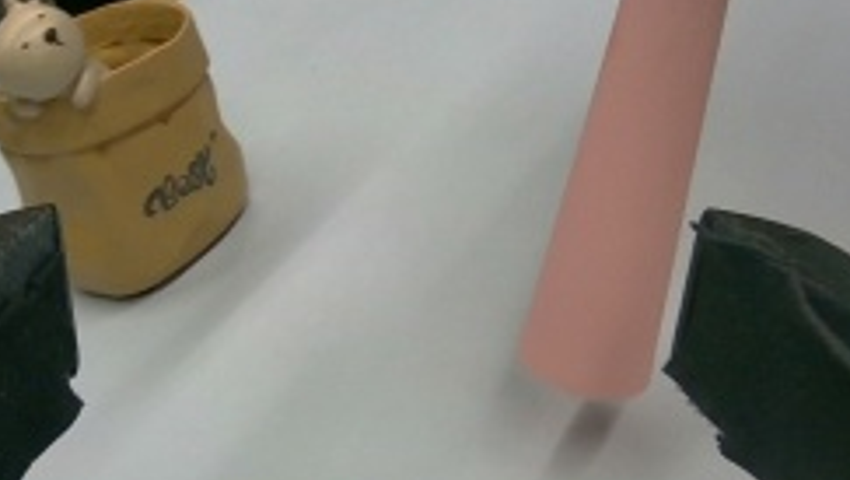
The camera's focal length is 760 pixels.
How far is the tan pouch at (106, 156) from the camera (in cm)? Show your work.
Physical span ≈ 7.3 cm
Edges: (23, 199), (214, 103)
Span in pixels = √((214 - 23)² + (199 - 103)²) = 214 px
Distance from the camera = focal length · physical span / span in pixels = 760 · 7.3 / 214 = 25.9 cm
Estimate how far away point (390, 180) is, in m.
0.300
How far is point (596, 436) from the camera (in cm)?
19.4
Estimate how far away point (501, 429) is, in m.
0.202
